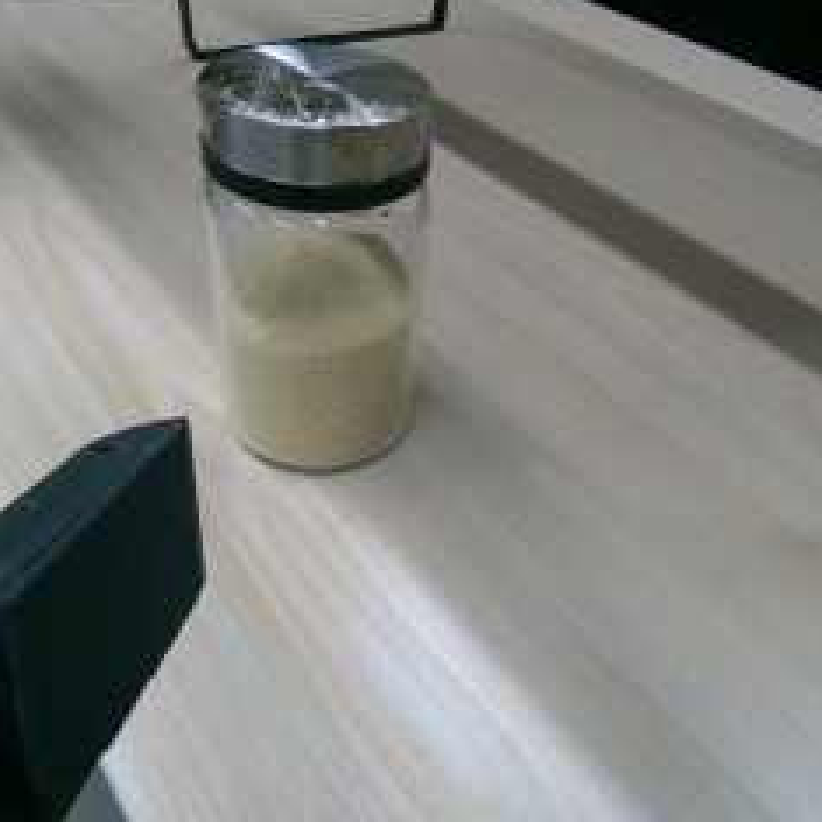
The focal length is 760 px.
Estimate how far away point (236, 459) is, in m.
0.277
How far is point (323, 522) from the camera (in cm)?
25.9
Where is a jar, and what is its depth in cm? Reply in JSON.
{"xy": [316, 113], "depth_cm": 21.8}
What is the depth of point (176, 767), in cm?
19.5
